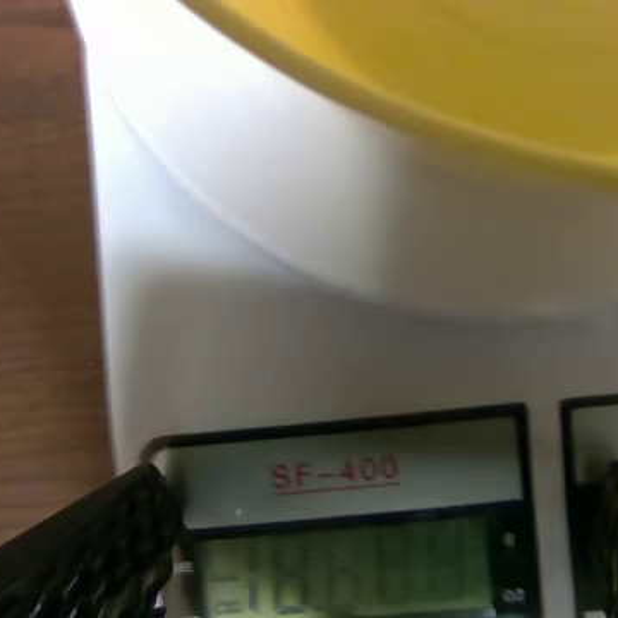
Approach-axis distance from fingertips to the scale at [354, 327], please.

1.4 centimeters

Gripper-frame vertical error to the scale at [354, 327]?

2.7 centimeters up

